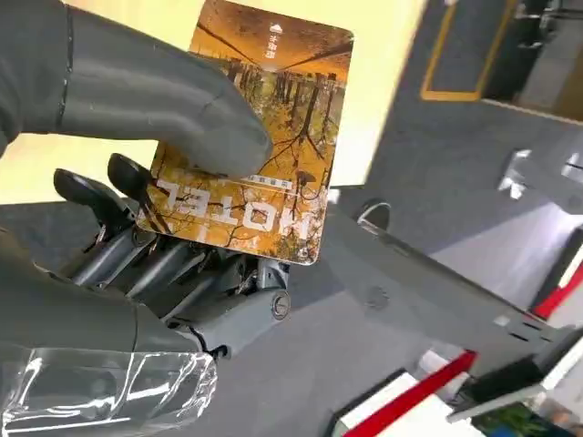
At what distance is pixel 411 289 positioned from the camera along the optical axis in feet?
4.340

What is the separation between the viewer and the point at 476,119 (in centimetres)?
243.0

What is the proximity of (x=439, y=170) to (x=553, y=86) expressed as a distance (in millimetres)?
732

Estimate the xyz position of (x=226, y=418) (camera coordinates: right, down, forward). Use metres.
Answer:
(-0.355, 1.084, 2.095)

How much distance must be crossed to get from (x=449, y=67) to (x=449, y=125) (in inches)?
13.80

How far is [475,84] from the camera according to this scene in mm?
2233

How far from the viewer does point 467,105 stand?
2.273 m

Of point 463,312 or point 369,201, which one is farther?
point 369,201

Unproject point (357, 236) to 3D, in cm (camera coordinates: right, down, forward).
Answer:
(25.3, 7.0, 157.5)

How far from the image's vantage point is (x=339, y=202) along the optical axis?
6.096 feet

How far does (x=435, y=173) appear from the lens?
2.381m

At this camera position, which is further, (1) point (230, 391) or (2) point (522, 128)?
(2) point (522, 128)

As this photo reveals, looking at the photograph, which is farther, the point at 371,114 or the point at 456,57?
the point at 456,57

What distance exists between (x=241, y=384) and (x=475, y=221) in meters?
2.180

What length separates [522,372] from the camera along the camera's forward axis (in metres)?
1.060

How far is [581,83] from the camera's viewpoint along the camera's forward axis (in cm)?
219.4

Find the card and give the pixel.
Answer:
[295, 138]

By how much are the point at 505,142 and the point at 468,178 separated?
0.425 m
